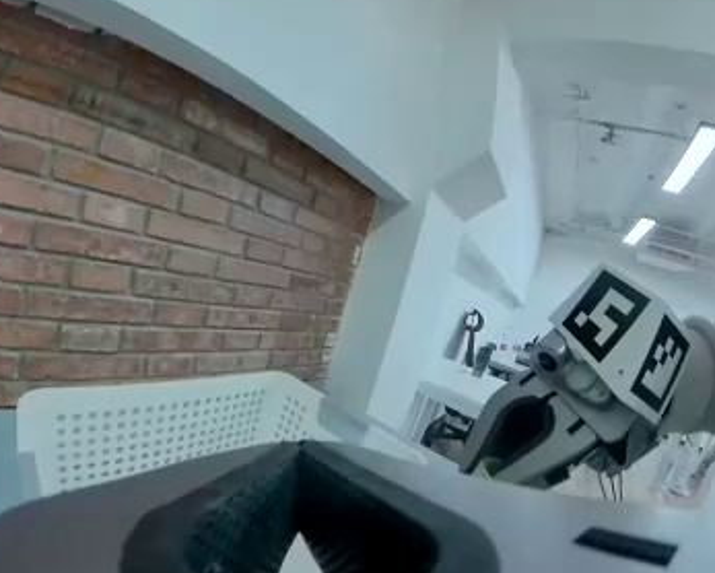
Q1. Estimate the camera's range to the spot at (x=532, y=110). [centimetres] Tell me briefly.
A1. In this image, the depth of the spot at (x=532, y=110) is roughly 267.8 cm.

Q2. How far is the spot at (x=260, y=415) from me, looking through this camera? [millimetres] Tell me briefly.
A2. The estimated depth of the spot at (x=260, y=415) from the camera is 431 mm.

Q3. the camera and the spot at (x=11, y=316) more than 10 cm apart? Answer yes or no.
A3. yes

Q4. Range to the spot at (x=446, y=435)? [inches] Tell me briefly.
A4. The depth of the spot at (x=446, y=435) is 96.0 in.

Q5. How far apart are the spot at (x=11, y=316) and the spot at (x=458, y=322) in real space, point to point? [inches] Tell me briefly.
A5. The distance of the spot at (x=11, y=316) from the spot at (x=458, y=322) is about 102.0 in.

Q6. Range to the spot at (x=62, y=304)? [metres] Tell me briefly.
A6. Seen from the camera, the spot at (x=62, y=304) lies at a depth of 0.384 m.

